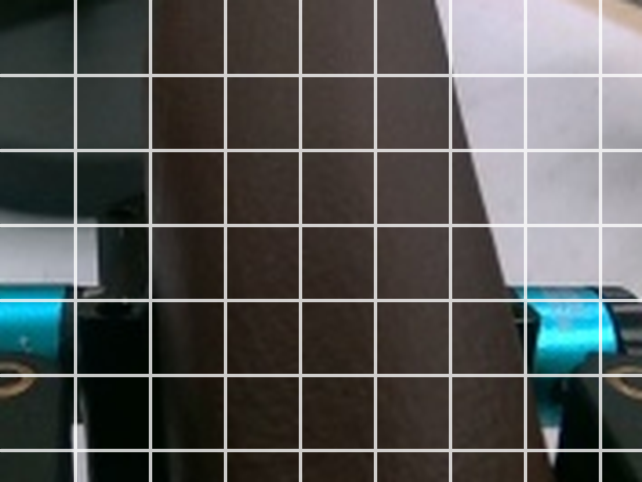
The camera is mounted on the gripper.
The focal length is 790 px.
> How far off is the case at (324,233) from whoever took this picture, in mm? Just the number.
74
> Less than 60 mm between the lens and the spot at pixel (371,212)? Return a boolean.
False
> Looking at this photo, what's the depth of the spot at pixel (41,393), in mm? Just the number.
72
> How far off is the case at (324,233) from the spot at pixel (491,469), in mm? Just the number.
25
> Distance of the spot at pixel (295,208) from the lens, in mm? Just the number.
75
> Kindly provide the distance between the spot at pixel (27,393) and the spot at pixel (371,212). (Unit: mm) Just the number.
37
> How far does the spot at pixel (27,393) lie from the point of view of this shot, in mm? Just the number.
72
